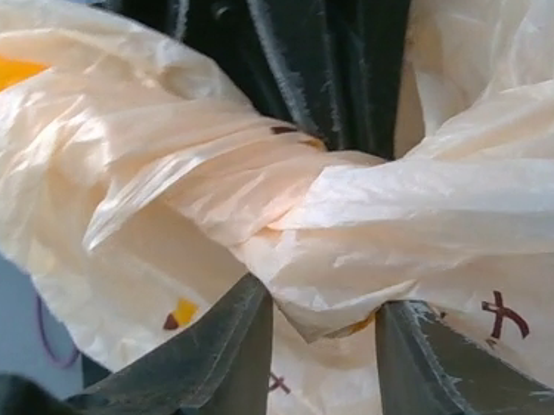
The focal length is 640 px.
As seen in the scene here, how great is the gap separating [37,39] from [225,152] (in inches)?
2.12

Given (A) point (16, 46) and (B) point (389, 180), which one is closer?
(B) point (389, 180)

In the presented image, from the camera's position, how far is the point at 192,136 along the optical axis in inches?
5.52

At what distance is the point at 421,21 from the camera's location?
17.0 cm

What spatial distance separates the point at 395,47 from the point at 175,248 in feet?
0.227

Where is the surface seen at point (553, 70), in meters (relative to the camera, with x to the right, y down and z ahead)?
(0.065, -0.032, 0.145)

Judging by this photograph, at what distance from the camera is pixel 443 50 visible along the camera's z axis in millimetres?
167

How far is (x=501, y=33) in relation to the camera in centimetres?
15.7

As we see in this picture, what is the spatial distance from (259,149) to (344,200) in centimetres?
2.5

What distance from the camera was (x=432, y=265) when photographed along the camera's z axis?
0.413 feet

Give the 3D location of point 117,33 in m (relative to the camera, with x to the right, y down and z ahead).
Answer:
(-0.037, -0.041, 0.152)

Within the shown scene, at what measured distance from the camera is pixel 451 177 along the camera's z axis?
12.2 cm

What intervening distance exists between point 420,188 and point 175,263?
0.057 metres

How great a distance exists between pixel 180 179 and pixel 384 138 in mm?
52

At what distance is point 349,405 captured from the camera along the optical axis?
0.148 meters

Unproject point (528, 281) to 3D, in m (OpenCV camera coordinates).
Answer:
(0.052, 0.015, 0.129)

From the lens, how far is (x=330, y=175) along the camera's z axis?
0.435ft

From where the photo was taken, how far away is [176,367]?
0.092 m

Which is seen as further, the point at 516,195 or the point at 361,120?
the point at 361,120

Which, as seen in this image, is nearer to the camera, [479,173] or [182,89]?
[479,173]

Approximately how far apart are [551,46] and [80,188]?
113 mm
